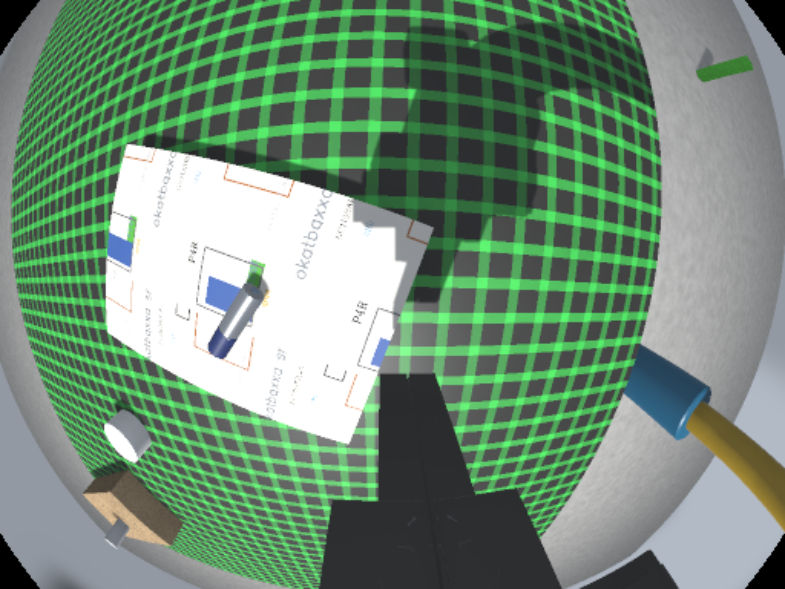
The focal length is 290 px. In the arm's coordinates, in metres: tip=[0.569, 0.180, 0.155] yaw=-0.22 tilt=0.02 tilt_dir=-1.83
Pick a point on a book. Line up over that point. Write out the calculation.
Book: pixel (270, 244)
Where the gripper would land: (399, 337)
Offset right in the image ≈ -0.073 m
Offset up in the image ≈ 0.061 m
Image right, in the arm's axes = (cos(yaw), sin(yaw)) = (cos(-0.22), sin(-0.22)) = (0.976, -0.218)
Image up, in the arm's axes = (-sin(yaw), cos(yaw)) = (0.218, 0.976)
Move = offset right * image right + offset up * image up = -0.073 * (0.976, -0.218) + 0.061 * (0.218, 0.976) = (-0.058, 0.075) m
New position = tip + move = (0.569, 0.180) + (-0.058, 0.075) = (0.511, 0.255) m
Length of the move = sqrt((-0.058)^2 + 0.075^2) = 0.095 m
Lined up already (within 0.02 m)? 0.095 >= 0.02, so no
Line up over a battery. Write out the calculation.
Battery: pixel (235, 321)
Where the gripper would land: (399, 337)
Offset right in the image ≈ -0.093 m
Offset up in the image ≈ 0.020 m
Image right, in the arm's axes = (cos(yaw), sin(yaw)) = (cos(-0.22), sin(-0.22)) = (0.976, -0.218)
Image up, in the arm's axes = (-sin(yaw), cos(yaw)) = (0.218, 0.976)
Move = offset right * image right + offset up * image up = -0.093 * (0.976, -0.218) + 0.020 * (0.218, 0.976) = (-0.086, 0.040) m
New position = tip + move = (0.569, 0.180) + (-0.086, 0.040) = (0.483, 0.220) m
Length of the move = sqrt((-0.086)^2 + 0.040^2) = 0.095 m
Lined up already (within 0.02 m)? 0.095 >= 0.02, so no
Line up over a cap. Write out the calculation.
Cap: pixel (128, 436)
Where the gripper would land: (399, 337)
Offset right in the image ≈ -0.274 m
Offset up in the image ≈ -0.120 m
Image right, in the arm's axes = (cos(yaw), sin(yaw)) = (cos(-0.22), sin(-0.22)) = (0.976, -0.218)
Image up, in the arm's axes = (-sin(yaw), cos(yaw)) = (0.218, 0.976)
Move = offset right * image right + offset up * image up = -0.274 * (0.976, -0.218) + (-0.120) * (0.218, 0.976) = (-0.294, -0.057) m
New position = tip + move = (0.569, 0.180) + (-0.294, -0.057) = (0.275, 0.123) m
Length of the move = sqrt((-0.294)^2 + (-0.057)^2) = 0.299 m
Lined up already (within 0.02 m)? 0.299 >= 0.02, so no
